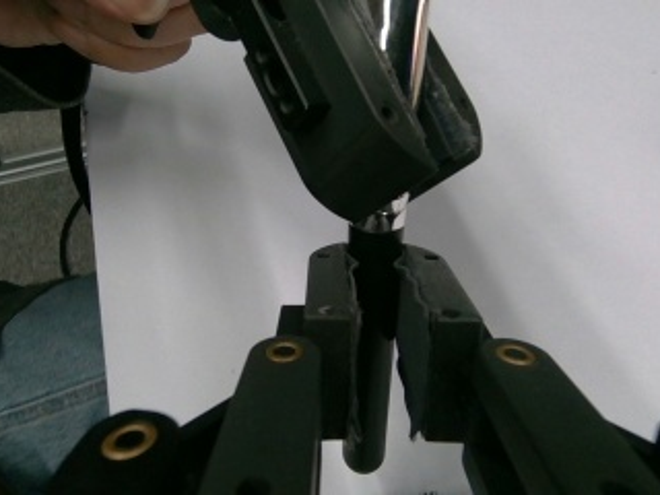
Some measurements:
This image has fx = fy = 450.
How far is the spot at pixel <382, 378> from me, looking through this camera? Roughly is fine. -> I'd say 0.09 m.
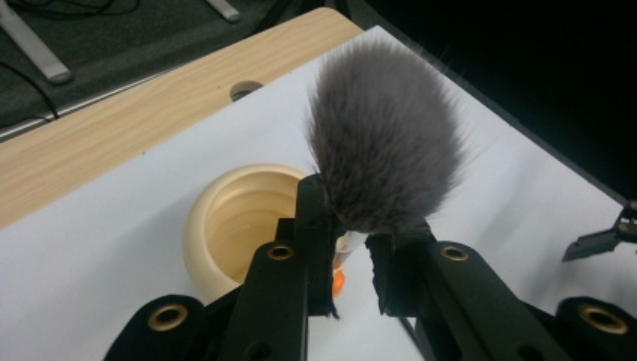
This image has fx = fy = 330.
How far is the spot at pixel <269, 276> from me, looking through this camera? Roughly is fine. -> I'd say 0.07 m.
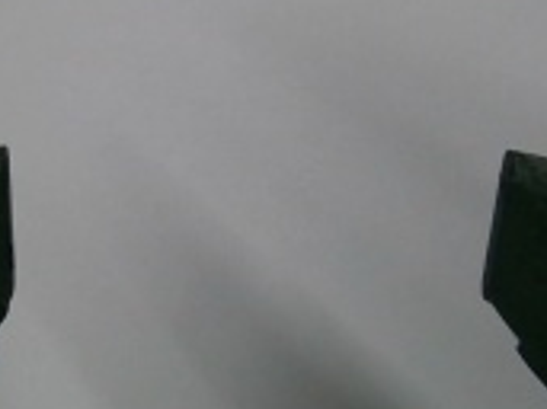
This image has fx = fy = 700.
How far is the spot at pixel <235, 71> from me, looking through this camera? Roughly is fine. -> I'd say 0.18 m.
